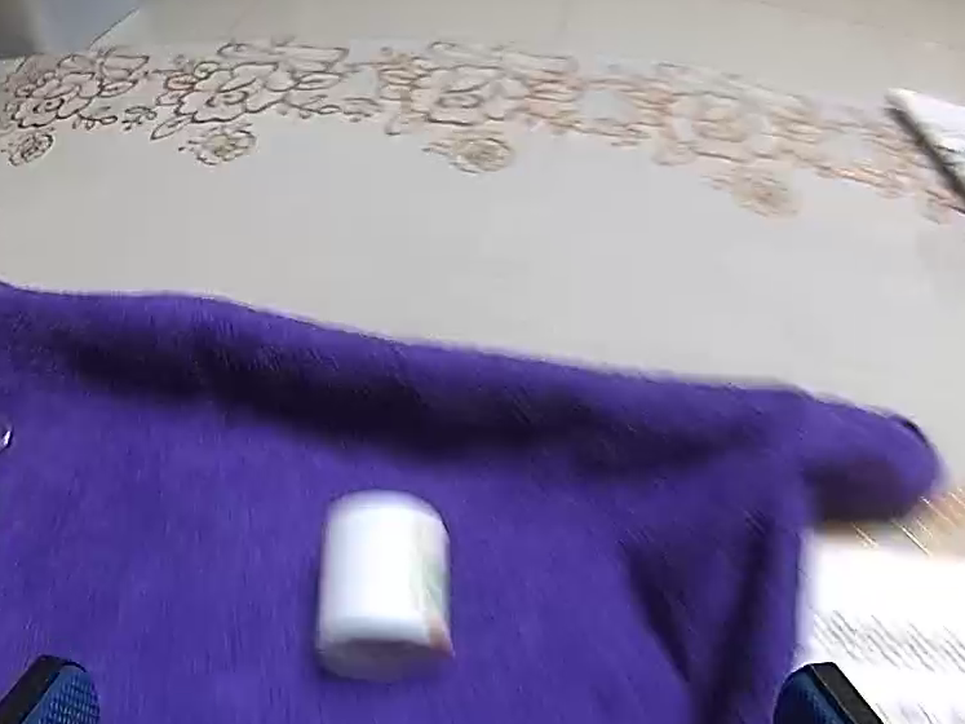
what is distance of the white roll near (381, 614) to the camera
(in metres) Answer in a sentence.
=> The z-distance from the camera to the white roll near (381, 614) is 0.161 metres.
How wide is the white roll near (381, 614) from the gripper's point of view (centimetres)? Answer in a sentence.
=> The white roll near (381, 614) is approximately 2.7 centimetres in width.
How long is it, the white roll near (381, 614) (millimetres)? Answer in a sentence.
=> Along its longest axis, the white roll near (381, 614) measures 43 millimetres.
